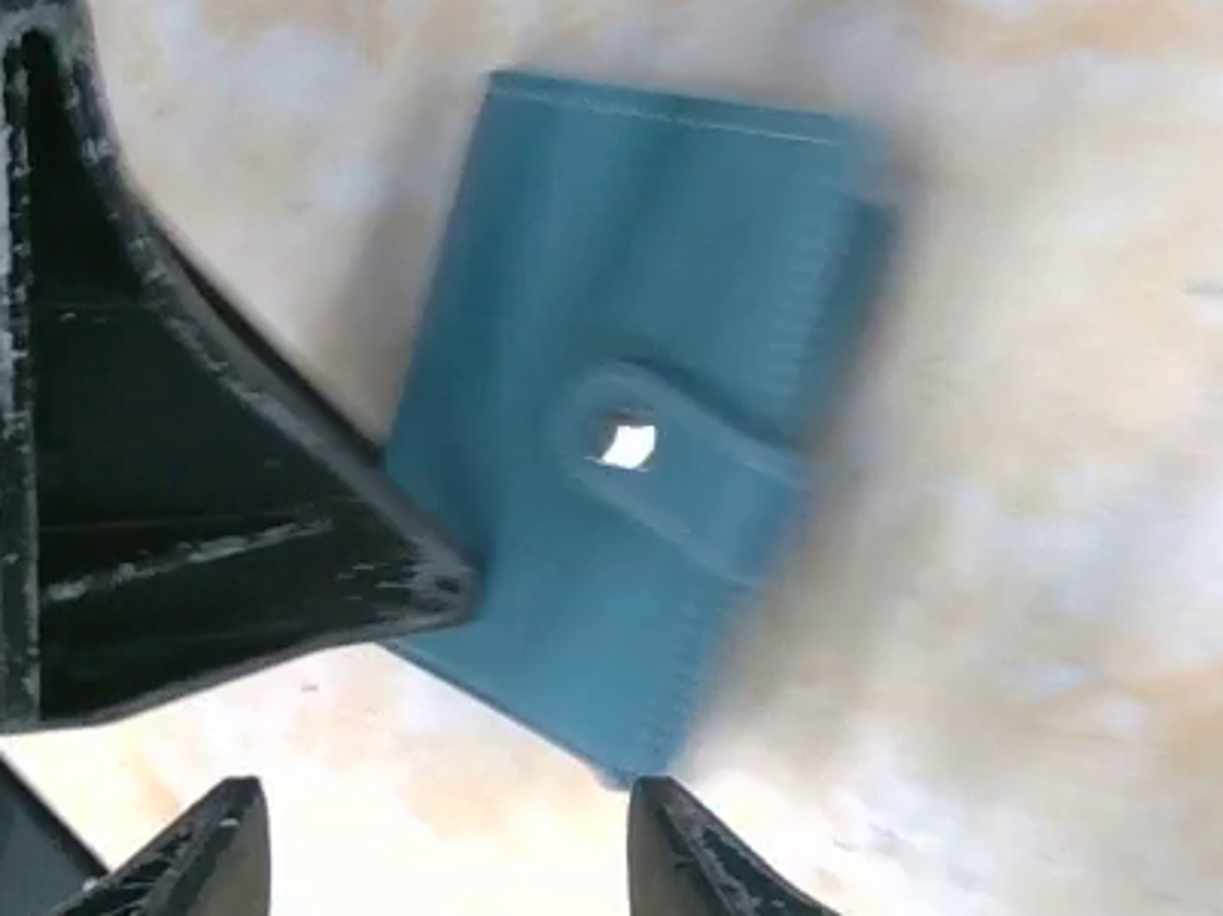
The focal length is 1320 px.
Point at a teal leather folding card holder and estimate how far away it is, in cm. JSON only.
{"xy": [667, 226], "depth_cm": 20.0}
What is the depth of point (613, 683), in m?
0.215
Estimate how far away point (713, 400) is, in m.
0.199
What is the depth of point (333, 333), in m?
0.265
